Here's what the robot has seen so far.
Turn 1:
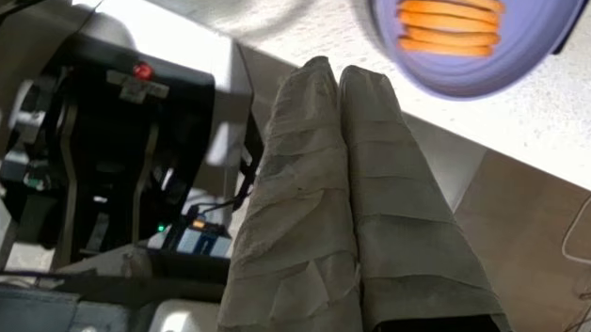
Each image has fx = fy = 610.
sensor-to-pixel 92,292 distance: 474 mm.
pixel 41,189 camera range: 1098 mm.
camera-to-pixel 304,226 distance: 90 mm.
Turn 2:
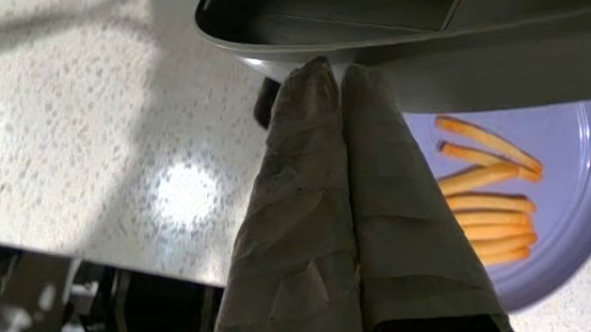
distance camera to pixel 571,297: 479 mm.
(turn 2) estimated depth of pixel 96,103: 327 mm.
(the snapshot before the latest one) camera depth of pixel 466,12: 443 mm.
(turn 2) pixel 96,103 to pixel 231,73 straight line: 76 mm.
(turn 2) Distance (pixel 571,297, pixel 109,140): 360 mm.
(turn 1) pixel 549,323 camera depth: 2235 mm.
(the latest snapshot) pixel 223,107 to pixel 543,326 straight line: 301 mm.
